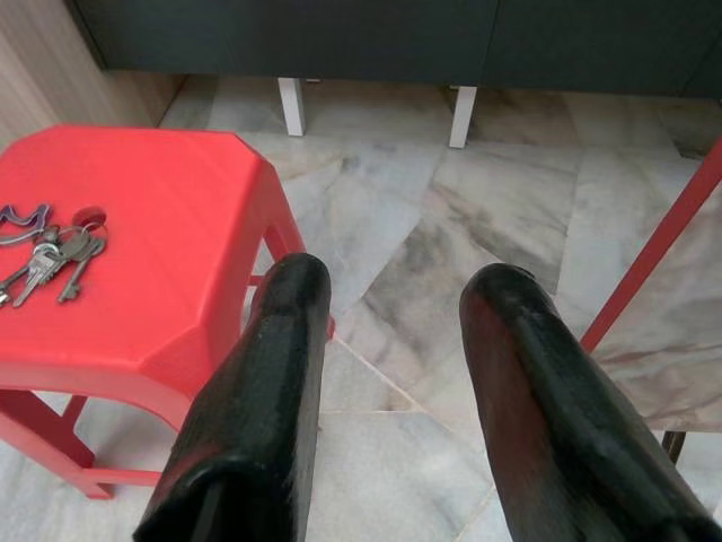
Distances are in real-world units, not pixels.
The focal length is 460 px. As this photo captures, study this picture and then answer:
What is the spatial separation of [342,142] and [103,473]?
0.828 m

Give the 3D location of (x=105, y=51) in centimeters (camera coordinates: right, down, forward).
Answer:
(-49.7, -42.3, 88.4)

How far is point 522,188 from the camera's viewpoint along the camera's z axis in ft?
3.288

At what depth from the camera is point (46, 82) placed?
31.30 inches

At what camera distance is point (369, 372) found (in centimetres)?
77.7

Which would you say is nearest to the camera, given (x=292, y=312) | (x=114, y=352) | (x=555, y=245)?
(x=292, y=312)

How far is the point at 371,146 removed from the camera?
1.104 meters

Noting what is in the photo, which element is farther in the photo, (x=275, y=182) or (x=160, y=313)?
(x=275, y=182)

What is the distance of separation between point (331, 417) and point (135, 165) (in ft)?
1.570

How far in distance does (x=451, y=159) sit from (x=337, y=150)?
10.62 inches

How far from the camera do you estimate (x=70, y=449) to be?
58.5 centimetres

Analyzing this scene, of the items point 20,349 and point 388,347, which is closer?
point 20,349

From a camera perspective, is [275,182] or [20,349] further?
[275,182]

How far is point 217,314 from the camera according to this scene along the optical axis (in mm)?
355

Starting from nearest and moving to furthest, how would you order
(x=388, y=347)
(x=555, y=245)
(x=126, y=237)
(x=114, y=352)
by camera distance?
1. (x=114, y=352)
2. (x=126, y=237)
3. (x=388, y=347)
4. (x=555, y=245)

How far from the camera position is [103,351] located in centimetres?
31.6

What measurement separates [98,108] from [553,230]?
3.129 ft

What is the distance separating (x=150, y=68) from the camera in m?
0.904

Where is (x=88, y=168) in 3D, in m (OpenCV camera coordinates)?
(-0.257, -0.095, 0.429)

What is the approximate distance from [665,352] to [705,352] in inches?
1.16

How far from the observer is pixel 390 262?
906 millimetres

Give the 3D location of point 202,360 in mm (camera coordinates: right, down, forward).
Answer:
(-120, 68, 343)

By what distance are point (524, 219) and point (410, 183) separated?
25.7 cm
